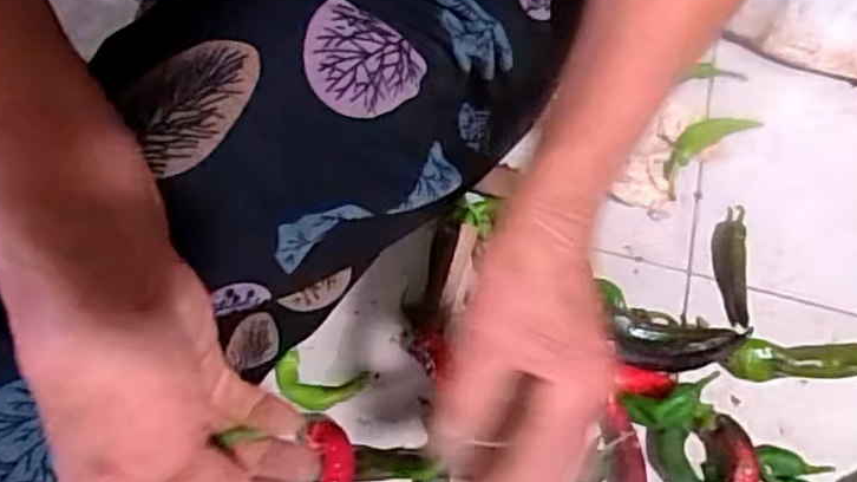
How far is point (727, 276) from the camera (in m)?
0.559
